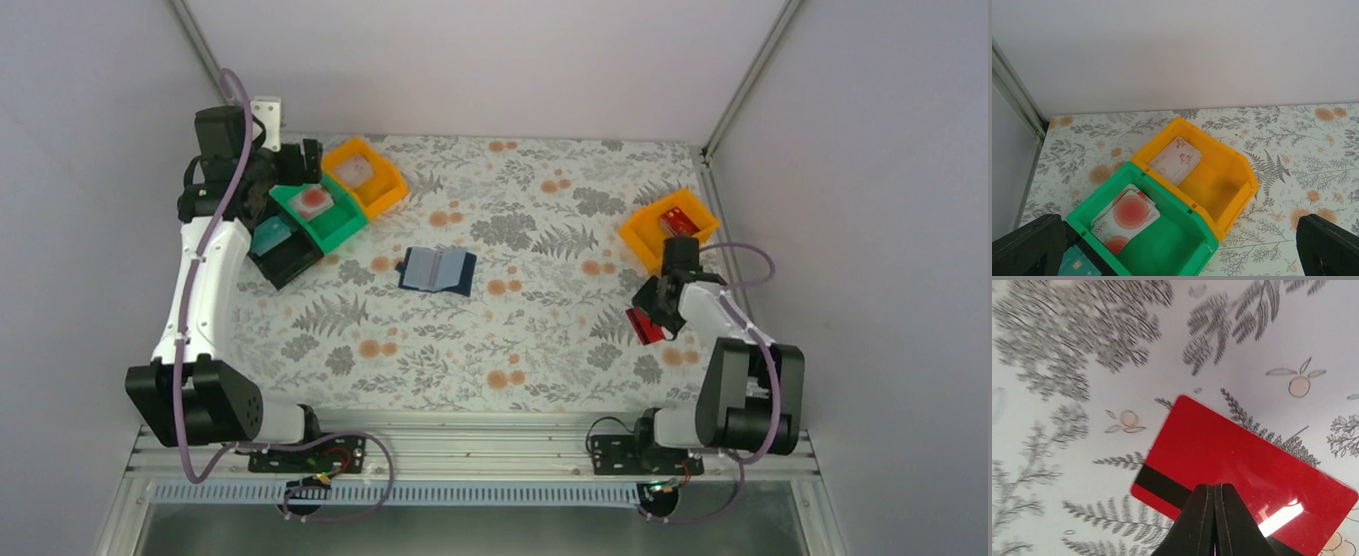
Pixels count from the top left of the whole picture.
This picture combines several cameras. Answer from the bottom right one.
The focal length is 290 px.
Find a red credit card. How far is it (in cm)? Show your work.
Location: (1242, 465)
Opposite edges: (1154, 443), (1327, 540)
Span in the image = sqrt((1327 - 1154)^2 + (540 - 443)^2) = 198 px
Real span ≈ 8.5 cm
Distance = focal length * real span / span in the image = 290 * 8.5 / 198 = 12.4 cm
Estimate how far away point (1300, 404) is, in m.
0.114
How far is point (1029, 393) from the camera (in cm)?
13.1
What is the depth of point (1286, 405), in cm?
11.5
